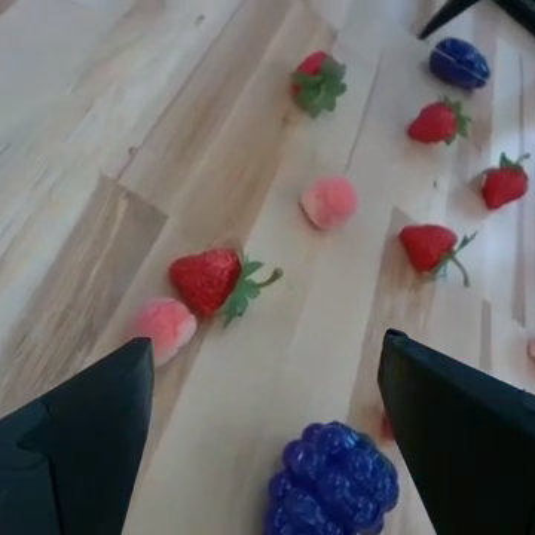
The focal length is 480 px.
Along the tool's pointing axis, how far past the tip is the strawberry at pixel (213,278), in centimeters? 11.2 centimeters.
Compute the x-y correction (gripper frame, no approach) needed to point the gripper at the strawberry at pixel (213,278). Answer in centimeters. 1.3 centimeters left, 2.3 centimeters down.
